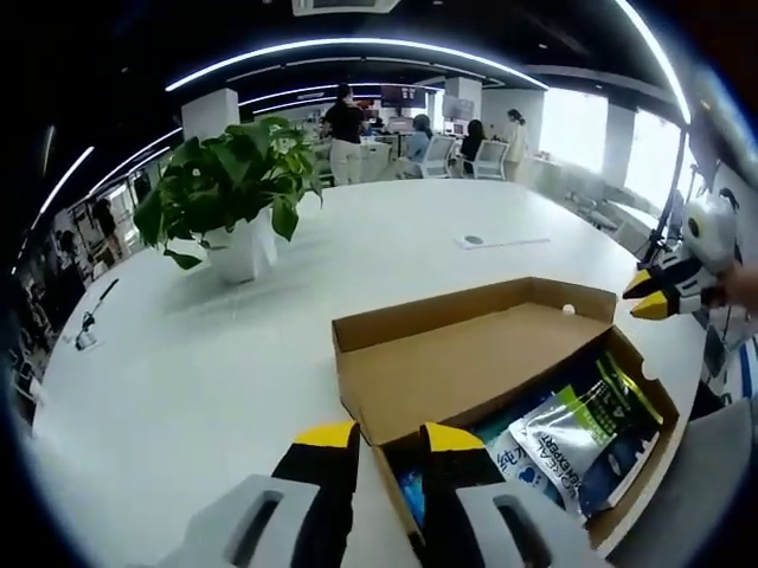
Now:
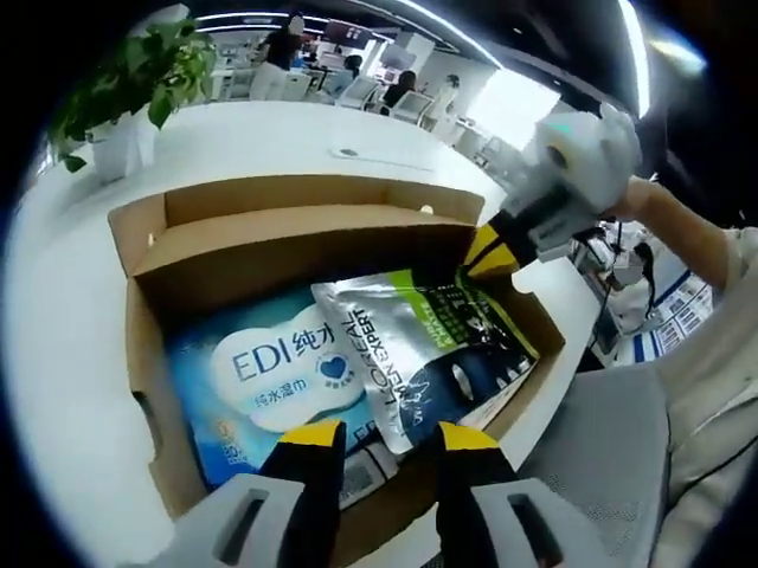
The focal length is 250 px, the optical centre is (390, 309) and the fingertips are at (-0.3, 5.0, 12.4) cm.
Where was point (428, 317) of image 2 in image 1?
[589, 423]
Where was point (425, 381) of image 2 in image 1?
[592, 475]
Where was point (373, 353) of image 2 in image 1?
[559, 465]
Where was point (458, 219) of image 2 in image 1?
[600, 320]
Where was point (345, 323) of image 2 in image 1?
[538, 449]
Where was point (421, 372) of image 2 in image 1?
[590, 469]
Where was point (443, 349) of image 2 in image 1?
[602, 445]
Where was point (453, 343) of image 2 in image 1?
[607, 437]
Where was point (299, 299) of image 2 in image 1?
[495, 429]
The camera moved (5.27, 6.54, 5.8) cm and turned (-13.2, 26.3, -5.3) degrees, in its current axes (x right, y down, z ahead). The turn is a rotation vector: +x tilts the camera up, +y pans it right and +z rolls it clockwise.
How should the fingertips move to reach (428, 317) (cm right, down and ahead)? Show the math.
Match in image 1: (589, 423)
Lens distortion: too large to triangulate
Depth by eye: about 17.7 cm
Right of the camera = (x - centre x) * depth / focal length = (428 - 390) * 17.7 / 250 = 2.7 cm
Down from the camera = (y - centre y) * depth / focal length = (317 - 309) * 17.7 / 250 = 0.6 cm
Offset = (right, down, depth) - fingertips = (2.7, 0.6, 17.7) - (-0.3, 5.0, 12.4) = (3.0, -4.4, 5.3) cm
Would closing now pinch that exact spot? no
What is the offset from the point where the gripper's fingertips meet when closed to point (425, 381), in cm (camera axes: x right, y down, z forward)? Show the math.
Match in image 1: (592, 475)
Lens distortion: too large to triangulate
Depth by eye: about 14.3 cm
Right of the camera: about 2.1 cm
Down from the camera: about 4.3 cm
Offset = (right, down, depth) - fingertips = (2.1, 4.3, 14.3) - (-0.3, 5.0, 12.4) = (2.4, -0.7, 1.9) cm
Would closing now pinch that exact spot? no
